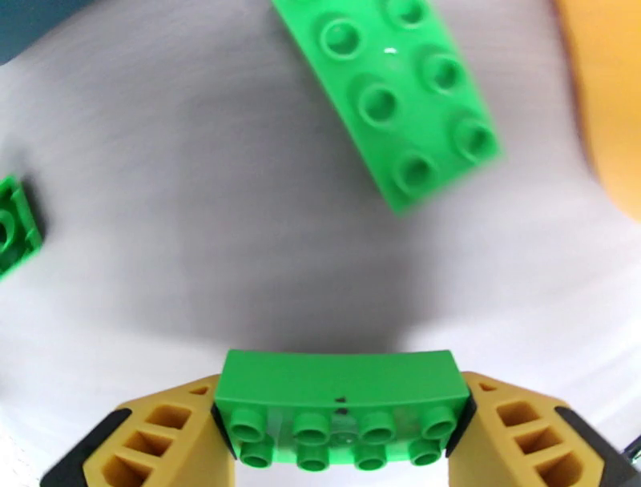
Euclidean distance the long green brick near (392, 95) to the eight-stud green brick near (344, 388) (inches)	2.5
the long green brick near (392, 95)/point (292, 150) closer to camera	long green brick near (392, 95)
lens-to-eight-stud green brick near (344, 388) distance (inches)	2.7
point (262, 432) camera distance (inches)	2.6
